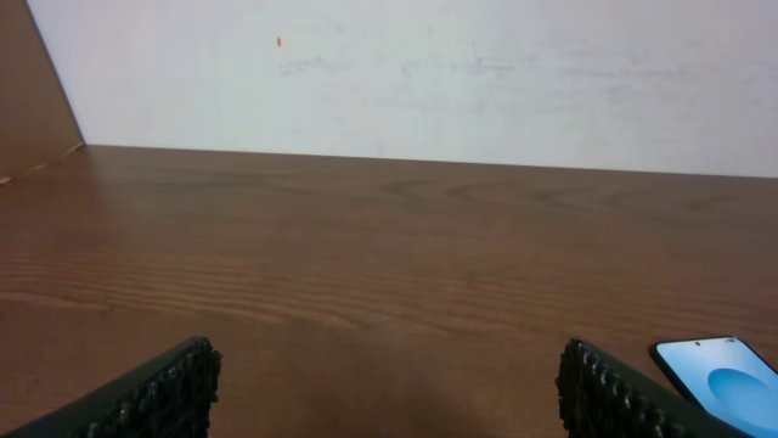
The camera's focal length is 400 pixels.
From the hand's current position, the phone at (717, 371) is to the right.
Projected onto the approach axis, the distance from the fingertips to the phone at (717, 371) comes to 5.3 in.
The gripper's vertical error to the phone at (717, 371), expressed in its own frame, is 5.9 in down.
